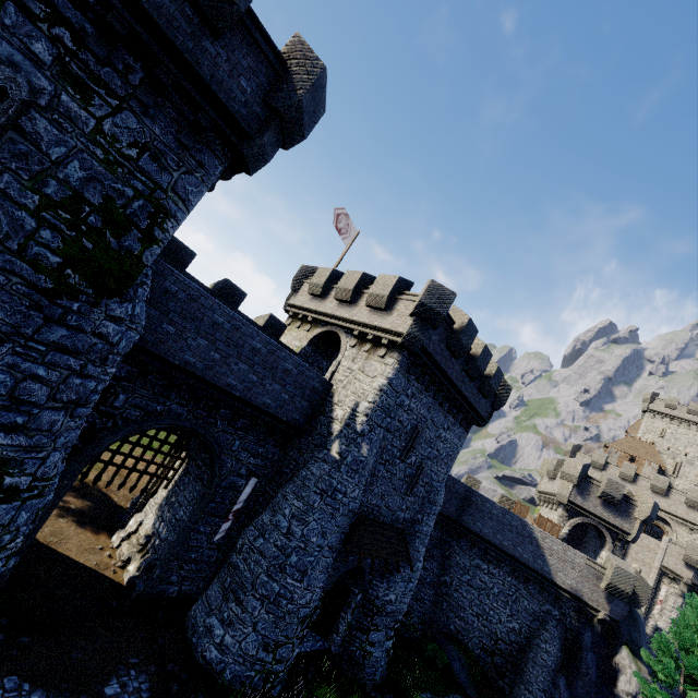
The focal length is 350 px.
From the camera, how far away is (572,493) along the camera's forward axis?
28.5m

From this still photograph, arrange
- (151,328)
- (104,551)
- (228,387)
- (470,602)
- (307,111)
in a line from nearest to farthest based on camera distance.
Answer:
(307,111) → (151,328) → (228,387) → (104,551) → (470,602)

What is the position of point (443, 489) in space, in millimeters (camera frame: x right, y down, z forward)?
(5706, 8477, 21109)

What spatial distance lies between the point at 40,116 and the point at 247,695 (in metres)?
17.4

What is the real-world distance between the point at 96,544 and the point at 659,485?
5325cm

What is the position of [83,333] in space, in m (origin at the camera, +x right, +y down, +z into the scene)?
(-5.83, -0.35, 7.67)

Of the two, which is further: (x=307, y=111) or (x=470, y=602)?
(x=470, y=602)

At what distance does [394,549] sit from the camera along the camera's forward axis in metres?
17.7

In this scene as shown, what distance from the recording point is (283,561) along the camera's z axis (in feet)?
43.2

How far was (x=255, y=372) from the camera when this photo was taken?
46.0 feet

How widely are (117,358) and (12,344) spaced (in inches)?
74.9

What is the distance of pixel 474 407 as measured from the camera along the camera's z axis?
20.4 m

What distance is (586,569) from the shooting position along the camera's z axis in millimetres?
23438

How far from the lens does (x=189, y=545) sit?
1441 cm

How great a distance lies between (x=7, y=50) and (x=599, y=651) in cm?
3682

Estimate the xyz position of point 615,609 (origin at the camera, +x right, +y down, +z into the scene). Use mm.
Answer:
(17669, 17235, 23125)

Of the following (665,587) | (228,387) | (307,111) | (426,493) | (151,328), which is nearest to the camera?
(307,111)

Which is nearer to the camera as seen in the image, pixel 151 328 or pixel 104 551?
pixel 151 328

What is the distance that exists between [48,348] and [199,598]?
13506 millimetres

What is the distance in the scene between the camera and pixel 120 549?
15500mm

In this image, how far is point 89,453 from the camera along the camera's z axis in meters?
11.1

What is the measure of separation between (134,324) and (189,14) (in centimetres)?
677
